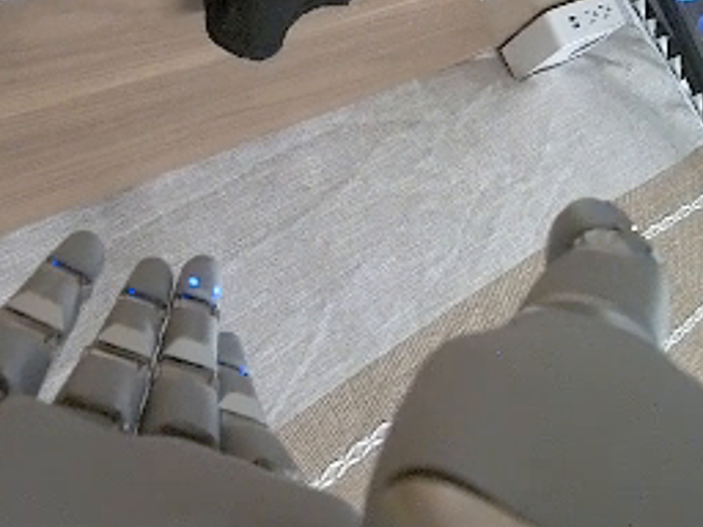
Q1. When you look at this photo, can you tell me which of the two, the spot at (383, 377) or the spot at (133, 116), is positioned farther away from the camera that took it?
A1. The spot at (383, 377).

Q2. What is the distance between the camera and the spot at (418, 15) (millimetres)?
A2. About 516 mm.

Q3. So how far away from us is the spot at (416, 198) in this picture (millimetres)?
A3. About 640 mm.

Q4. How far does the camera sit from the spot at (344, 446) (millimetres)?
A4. About 495 mm.

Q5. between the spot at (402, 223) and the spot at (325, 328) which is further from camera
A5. The spot at (402, 223).

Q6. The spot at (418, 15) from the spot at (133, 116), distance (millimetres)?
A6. About 255 mm.

